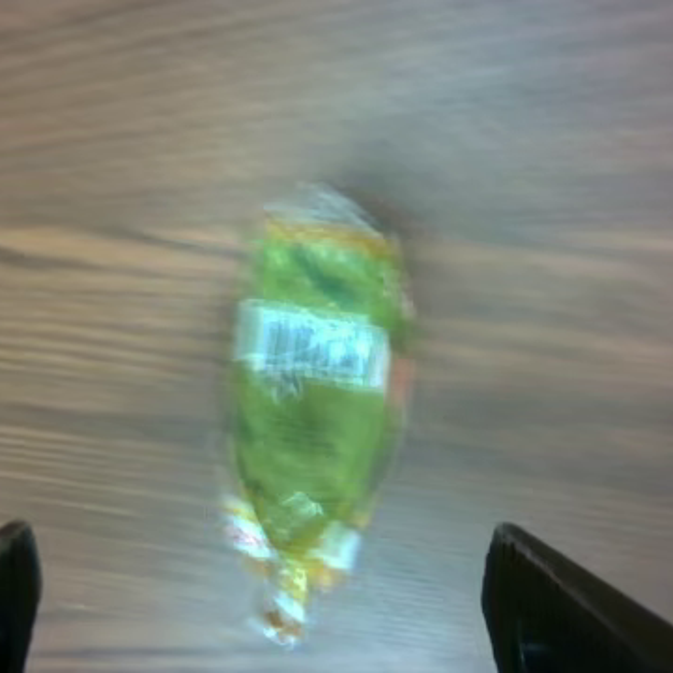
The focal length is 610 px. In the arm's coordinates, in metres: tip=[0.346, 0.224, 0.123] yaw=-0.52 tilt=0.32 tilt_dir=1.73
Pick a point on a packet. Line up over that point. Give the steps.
Packet: at (320, 365)
Where the gripper would land: (321, 399)
Error right in the image: about -0.001 m
Error up in the image: about 0.010 m
Image right, in the arm's axes = (cos(yaw), sin(yaw)) = (cos(-0.52), sin(-0.52)) = (0.868, -0.497)
Image up, in the arm's axes = (-sin(yaw), cos(yaw)) = (0.497, 0.868)
Move = error right * image right + error up * image up = -0.001 * (0.868, -0.497) + 0.010 * (0.497, 0.868) = (0.004, 0.009) m
Goal = tip + move = (0.346, 0.224) + (0.004, 0.009) = (0.350, 0.233) m
Distance to move = sqrt(0.004^2 + 0.009^2) = 0.010 m
Lined up before moving (within 0.02 m)? 0.010 < 0.02, so yes
